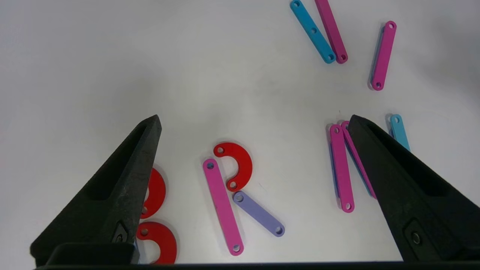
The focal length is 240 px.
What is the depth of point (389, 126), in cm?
39.6
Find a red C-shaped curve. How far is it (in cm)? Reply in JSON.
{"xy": [227, 149], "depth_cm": 33.8}
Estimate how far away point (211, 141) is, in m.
0.340
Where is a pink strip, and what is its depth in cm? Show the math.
Pixel: (220, 199)
Edge pixels: (208, 159), (237, 255)
Apparent size = √((237 − 208)² + (255 − 159)²) = 100 px
Real size ≈ 13.2 cm
Distance = focal length × real size / apparent size = 240 × 13.2 / 100 = 31.7 cm
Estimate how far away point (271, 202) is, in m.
0.342
